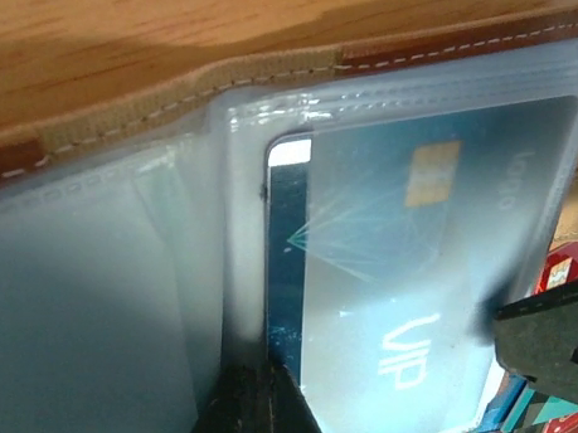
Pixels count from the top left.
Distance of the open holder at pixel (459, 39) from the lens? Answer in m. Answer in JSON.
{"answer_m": 0.08}
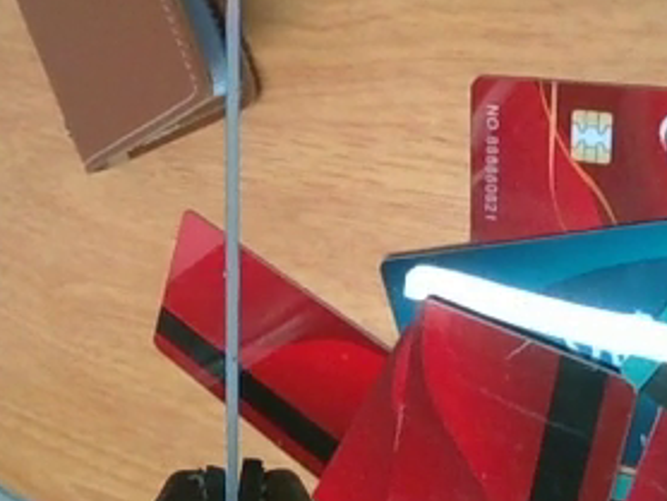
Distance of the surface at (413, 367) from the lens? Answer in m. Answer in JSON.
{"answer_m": 0.24}
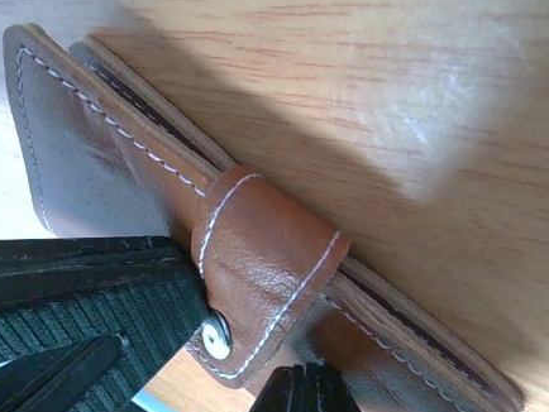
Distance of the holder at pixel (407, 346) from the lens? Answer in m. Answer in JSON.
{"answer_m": 0.07}
